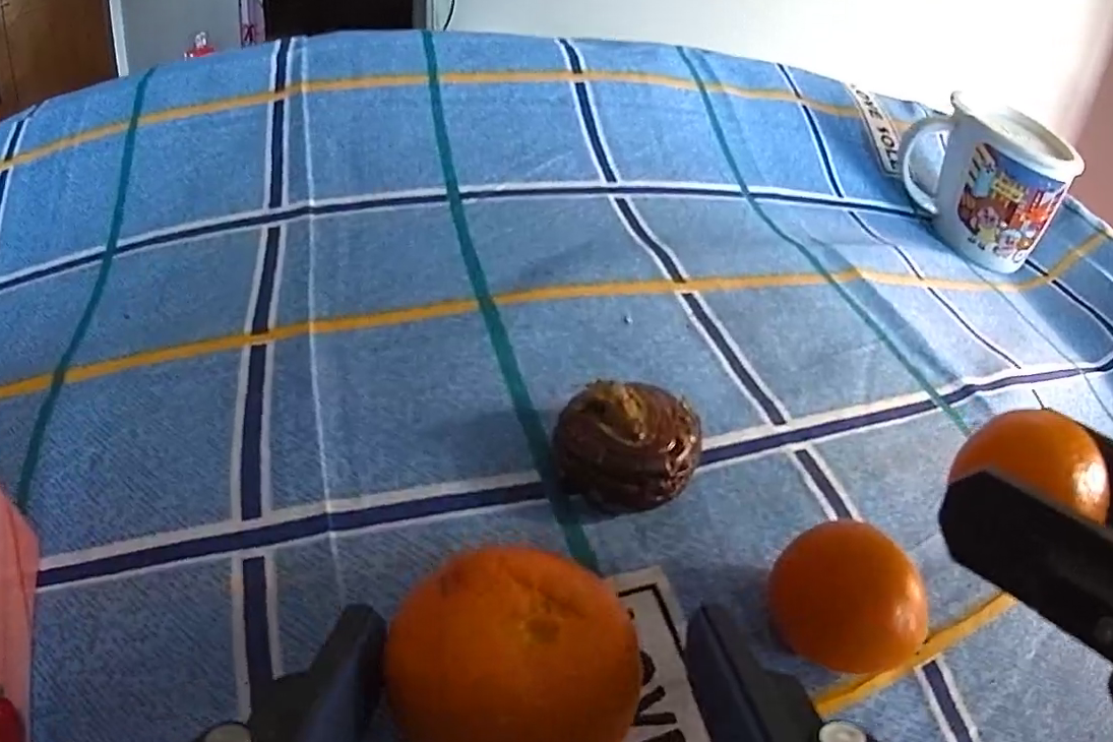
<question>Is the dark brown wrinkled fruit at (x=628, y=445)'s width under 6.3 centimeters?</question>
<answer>Yes.</answer>
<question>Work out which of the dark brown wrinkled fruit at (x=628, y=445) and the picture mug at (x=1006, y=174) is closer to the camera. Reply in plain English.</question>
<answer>Closer: the dark brown wrinkled fruit</answer>
